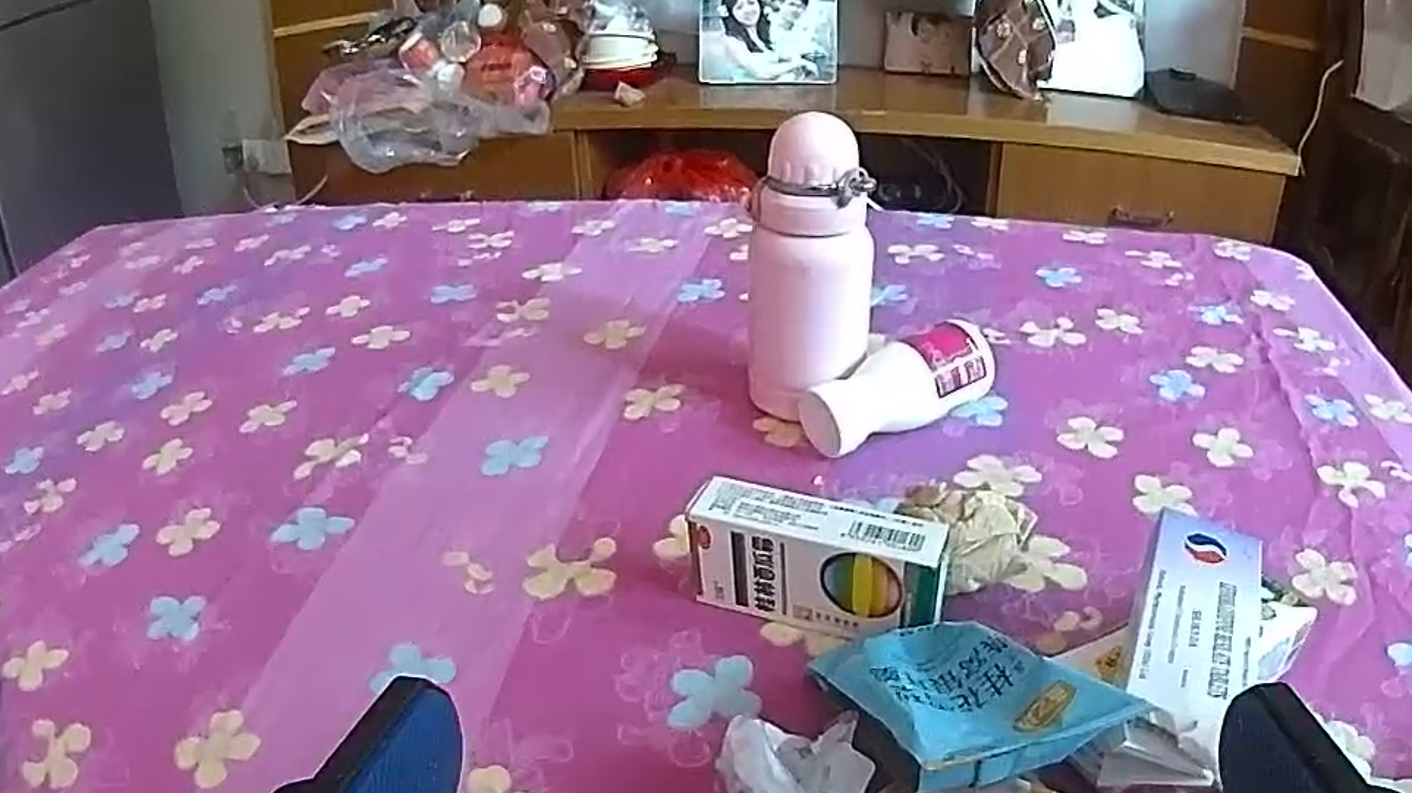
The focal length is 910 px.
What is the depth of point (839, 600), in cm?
35.8
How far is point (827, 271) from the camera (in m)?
0.462
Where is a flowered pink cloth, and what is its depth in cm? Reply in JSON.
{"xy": [222, 475], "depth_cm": 44.3}
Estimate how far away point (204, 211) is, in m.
1.812
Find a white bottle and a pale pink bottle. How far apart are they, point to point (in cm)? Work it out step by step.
White bottle: pixel (939, 370), depth ≈ 48.5 cm
Pale pink bottle: pixel (808, 251), depth ≈ 45.5 cm
Difference in the image plane ≈ 9.1 cm
Depth difference = 48.5 − 45.5 = 3.0 cm
Distance = √(difference in the image plane² + depth difference²) = √(9.1² + 3.0²) = 9.6 cm
